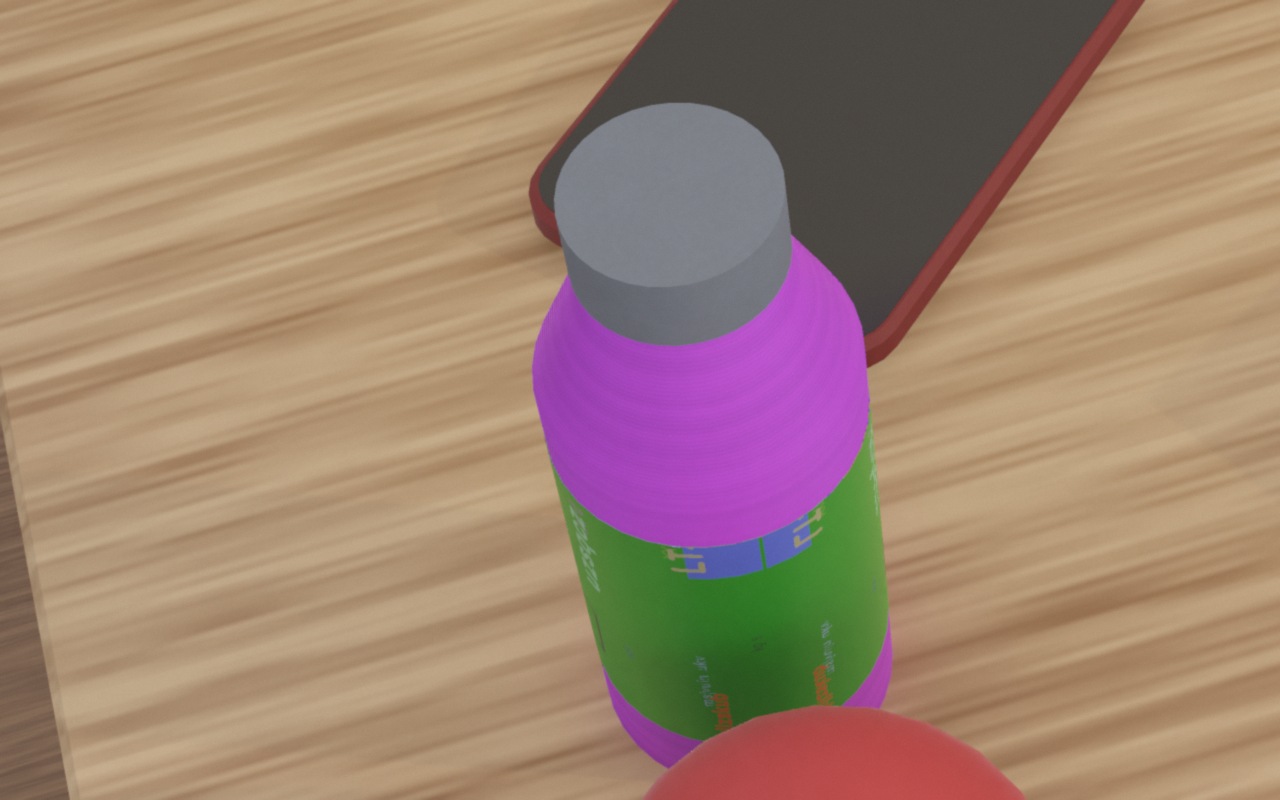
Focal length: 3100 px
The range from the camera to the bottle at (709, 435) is 16.2 inches.
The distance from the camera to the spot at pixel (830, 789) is 16.4 inches.
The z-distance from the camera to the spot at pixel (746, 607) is 17.4 inches.
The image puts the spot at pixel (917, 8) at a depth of 22.2 inches.
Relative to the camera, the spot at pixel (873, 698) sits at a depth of 19.2 inches.
